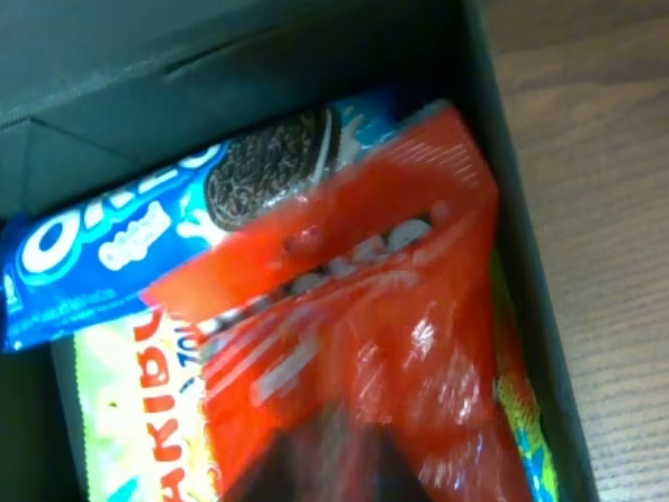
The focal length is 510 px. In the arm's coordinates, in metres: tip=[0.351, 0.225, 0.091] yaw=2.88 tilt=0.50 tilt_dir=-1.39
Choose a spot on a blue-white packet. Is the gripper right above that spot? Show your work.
Blue-white packet: pixel (78, 260)
Spot straight below the gripper: (389, 373)
Gap right in the image ≈ -0.102 m
Gap up in the image ≈ 0.042 m
Image right, in the arm's axes = (cos(yaw), sin(yaw)) = (cos(2.88), sin(2.88)) = (-0.966, 0.259)
Image up, in the arm's axes = (-sin(yaw), cos(yaw)) = (-0.259, -0.966)
Move = gap right · image right + gap up · image up = -0.102 · (-0.966, 0.259) + 0.042 · (-0.259, -0.966) = (0.088, -0.067) m
New position = tip + move = (0.351, 0.225) + (0.088, -0.067) = (0.439, 0.158) m
Length of the move = √(0.088² + (-0.067)²) = 0.111 m
Lined up (within 0.02 m)? 0.111 ≥ 0.02, so no
